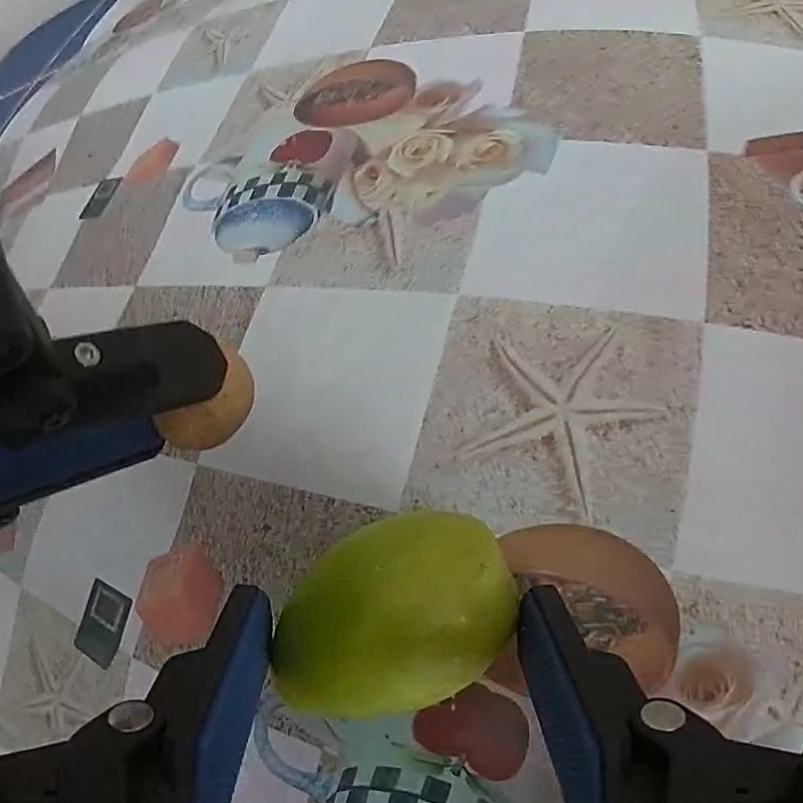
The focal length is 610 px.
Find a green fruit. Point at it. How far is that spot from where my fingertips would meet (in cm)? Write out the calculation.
Where the fingertips would meet: pixel (393, 612), depth ≈ 12.9 cm
Green fruit: pixel (404, 611), depth ≈ 9.5 cm
Forward = object depth − fingertip depth = 9.5 − 12.9 = -3.4 cm
Right of the fingertips ≈ 0.2 cm
Down from the fingertips ≈ -1.0 cm
Distance = √(forward² + right² + down²) = √((-3.4)² + 0.2² + (-1.0)²) = 3.5 cm
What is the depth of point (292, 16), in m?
0.254
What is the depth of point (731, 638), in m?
0.111
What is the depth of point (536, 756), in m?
0.117
